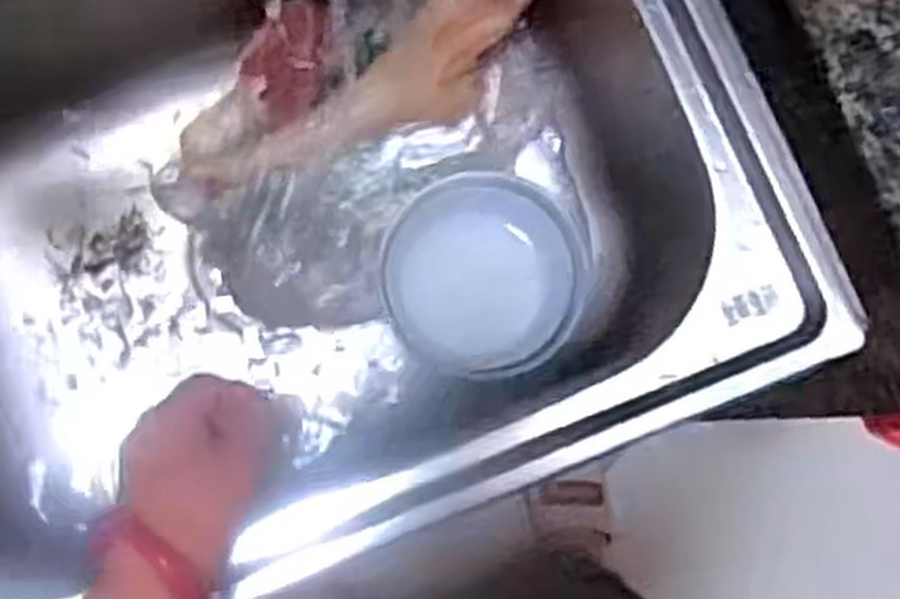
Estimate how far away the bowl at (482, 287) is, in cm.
68.3
